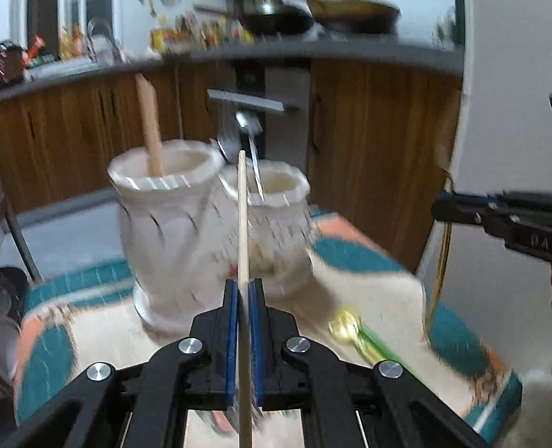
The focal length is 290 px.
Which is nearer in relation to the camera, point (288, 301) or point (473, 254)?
point (288, 301)

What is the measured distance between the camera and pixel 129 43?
1540 mm

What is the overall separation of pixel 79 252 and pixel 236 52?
3.527 ft

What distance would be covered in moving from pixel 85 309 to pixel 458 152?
0.493 meters

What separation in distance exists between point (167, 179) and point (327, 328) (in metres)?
0.197

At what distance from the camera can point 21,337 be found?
0.201 meters

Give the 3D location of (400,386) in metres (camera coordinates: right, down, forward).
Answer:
(0.034, 0.042, 0.064)

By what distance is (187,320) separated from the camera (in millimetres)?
234

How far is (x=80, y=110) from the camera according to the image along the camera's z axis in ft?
3.840

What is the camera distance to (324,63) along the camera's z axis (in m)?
0.614

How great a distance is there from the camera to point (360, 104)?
0.577m

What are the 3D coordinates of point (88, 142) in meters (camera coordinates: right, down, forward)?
(-0.976, -0.430, 1.272)

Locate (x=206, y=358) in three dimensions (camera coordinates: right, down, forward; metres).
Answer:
(-0.019, 0.039, 0.077)

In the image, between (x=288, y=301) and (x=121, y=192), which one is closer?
(x=121, y=192)

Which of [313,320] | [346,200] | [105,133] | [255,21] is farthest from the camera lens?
[105,133]

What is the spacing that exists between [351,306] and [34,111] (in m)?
1.590

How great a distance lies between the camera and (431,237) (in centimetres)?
42.0

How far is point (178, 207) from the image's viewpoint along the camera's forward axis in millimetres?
180

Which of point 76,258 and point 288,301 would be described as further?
point 76,258

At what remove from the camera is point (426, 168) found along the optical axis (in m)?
0.496

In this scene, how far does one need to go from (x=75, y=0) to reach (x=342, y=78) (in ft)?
6.776

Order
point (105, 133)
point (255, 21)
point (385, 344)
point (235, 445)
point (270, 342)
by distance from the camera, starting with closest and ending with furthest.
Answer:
1. point (270, 342)
2. point (235, 445)
3. point (385, 344)
4. point (255, 21)
5. point (105, 133)

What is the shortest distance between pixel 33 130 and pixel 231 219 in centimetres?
150.9
